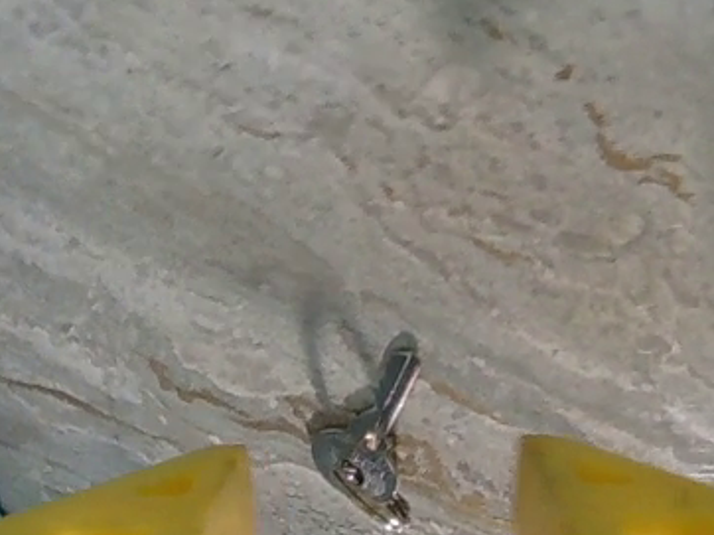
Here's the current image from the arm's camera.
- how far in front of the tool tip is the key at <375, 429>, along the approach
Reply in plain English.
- 2.7 centimetres ahead.
